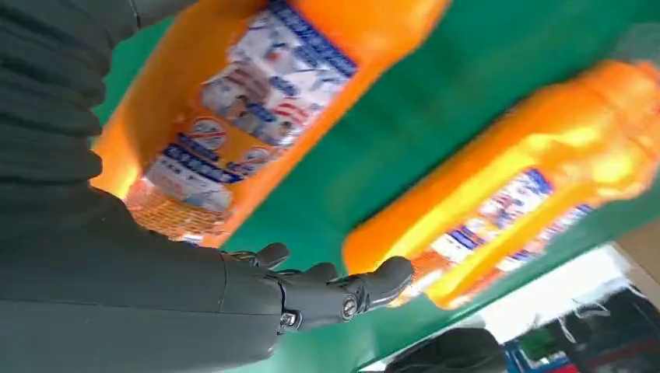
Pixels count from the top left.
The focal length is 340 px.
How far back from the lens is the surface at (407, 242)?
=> 29.2 cm.
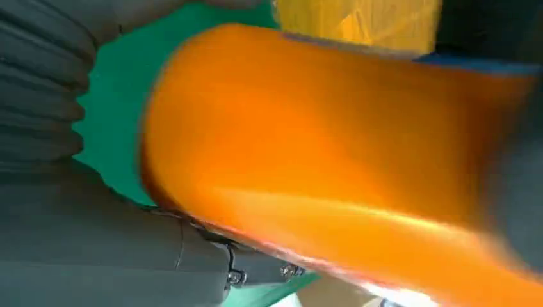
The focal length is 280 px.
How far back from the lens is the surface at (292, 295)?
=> 76.4 cm.
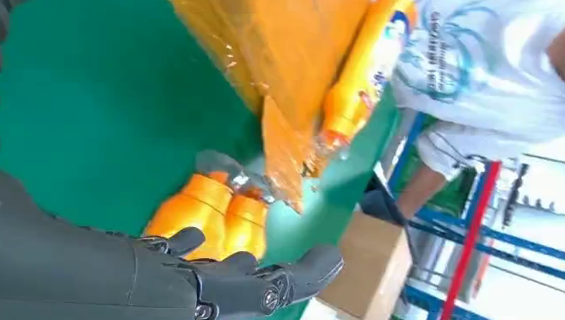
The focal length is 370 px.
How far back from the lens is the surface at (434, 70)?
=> 72.9 cm.
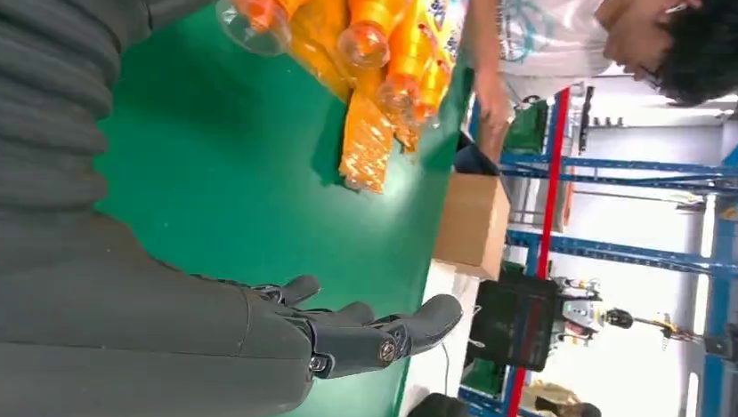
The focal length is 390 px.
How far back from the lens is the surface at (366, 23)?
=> 43.7 cm.
